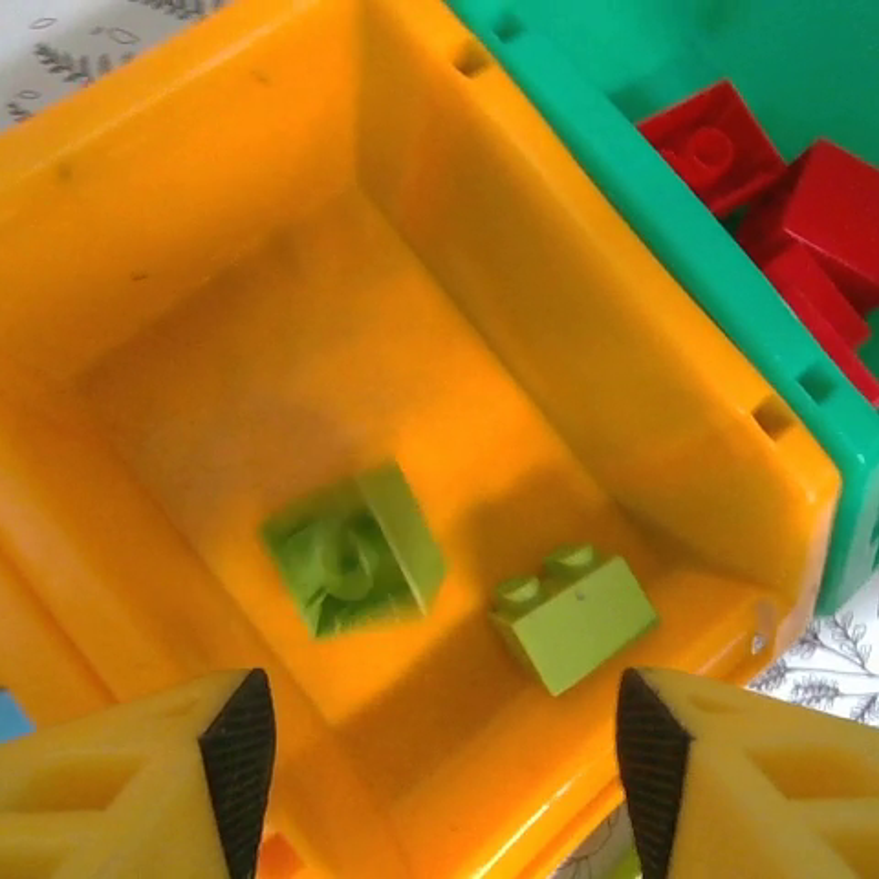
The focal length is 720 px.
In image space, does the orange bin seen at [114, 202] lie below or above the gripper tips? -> above
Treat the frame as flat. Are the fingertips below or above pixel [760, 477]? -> below
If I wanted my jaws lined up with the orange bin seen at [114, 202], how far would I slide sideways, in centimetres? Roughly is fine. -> left: 7 cm
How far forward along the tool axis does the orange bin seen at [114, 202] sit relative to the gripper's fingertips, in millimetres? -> 80 mm
